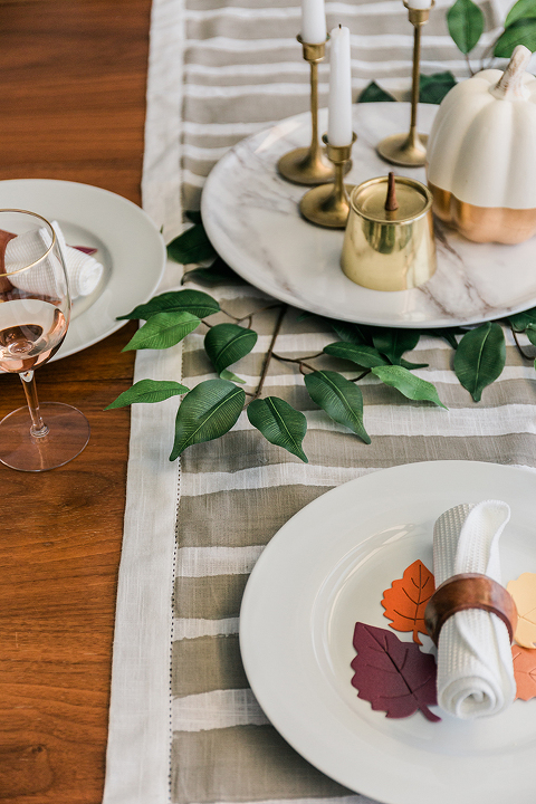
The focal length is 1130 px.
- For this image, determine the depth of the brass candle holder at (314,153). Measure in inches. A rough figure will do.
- Roughly 43 in.
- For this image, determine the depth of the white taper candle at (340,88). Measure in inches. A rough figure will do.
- Roughly 37 in.
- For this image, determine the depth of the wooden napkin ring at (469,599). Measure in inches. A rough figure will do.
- Roughly 26 in.
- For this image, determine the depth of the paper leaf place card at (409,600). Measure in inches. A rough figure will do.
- Roughly 28 in.
